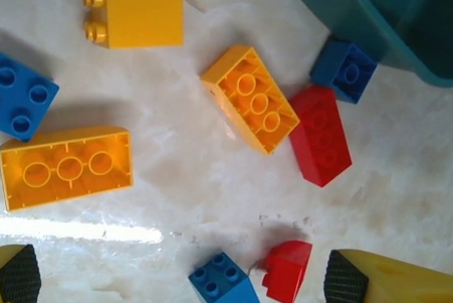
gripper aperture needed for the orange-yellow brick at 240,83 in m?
Around 0.035 metres

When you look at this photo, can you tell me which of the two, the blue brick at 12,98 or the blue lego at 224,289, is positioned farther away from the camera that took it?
The blue lego

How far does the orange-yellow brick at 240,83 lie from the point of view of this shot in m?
Around 0.239 metres

